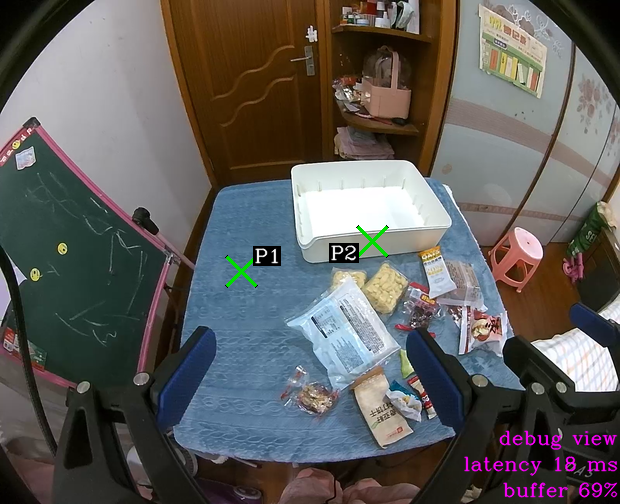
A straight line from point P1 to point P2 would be 0.269 meters long.
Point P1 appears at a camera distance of 0.479 meters.
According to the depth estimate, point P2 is 0.427 meters from the camera.
